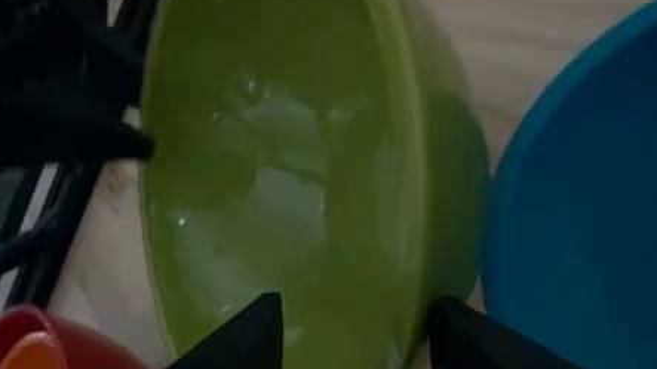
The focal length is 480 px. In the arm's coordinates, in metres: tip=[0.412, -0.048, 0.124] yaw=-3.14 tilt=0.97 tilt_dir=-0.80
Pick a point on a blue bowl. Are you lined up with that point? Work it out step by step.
Blue bowl: at (632, 261)
Where the gripper would land if it went straight down: (560, 331)
Error right in the image ≈ 0.031 m
Error up in the image ≈ 0.024 m
Image right, in the arm's axes = (cos(yaw), sin(yaw)) = (cos(-3.14), sin(-3.14)) = (-1.000, -0.002)
Image up, in the arm's axes = (-sin(yaw), cos(yaw)) = (0.002, -1.000)
Move = error right × image right + error up × image up = 0.031 × (-1.000, -0.002) + 0.024 × (0.002, -1.000) = (-0.031, -0.024) m
New position = tip + move = (0.412, -0.048) + (-0.031, -0.024) = (0.381, -0.072) m
Distance to move = √((-0.031)² + (-0.024)²) = 0.039 m
Lined up (within 0.02 m)? 0.039 ≥ 0.02, so no
